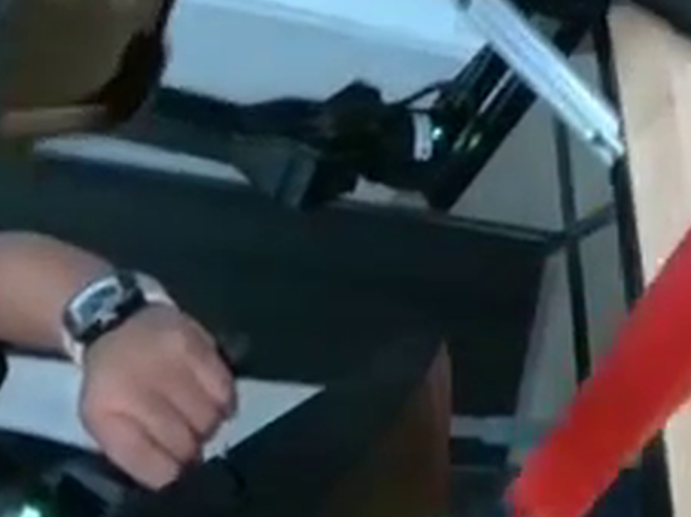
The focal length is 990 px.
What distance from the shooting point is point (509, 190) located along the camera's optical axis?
2.941m

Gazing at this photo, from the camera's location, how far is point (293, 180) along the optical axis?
2.604 feet

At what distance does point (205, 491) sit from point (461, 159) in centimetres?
75.0

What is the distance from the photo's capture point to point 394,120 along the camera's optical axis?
2.665 ft

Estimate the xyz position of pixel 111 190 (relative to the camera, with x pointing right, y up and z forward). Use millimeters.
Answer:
(-479, 150, 2281)

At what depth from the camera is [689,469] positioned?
46.7cm

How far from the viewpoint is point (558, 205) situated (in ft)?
8.506

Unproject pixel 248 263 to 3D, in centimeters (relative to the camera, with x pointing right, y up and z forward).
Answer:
(-20.5, -0.7, 237.2)

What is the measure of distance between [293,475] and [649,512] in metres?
0.467

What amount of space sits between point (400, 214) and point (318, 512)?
239.0cm

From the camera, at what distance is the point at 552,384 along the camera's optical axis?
8.137 ft

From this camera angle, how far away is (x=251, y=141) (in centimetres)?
78.8

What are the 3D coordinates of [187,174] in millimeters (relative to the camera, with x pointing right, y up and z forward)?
(-331, 188, 2319)

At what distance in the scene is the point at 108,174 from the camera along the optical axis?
7.467ft

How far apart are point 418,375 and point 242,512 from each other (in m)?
0.027

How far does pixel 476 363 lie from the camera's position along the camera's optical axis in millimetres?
2560

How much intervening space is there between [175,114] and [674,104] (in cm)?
42.4
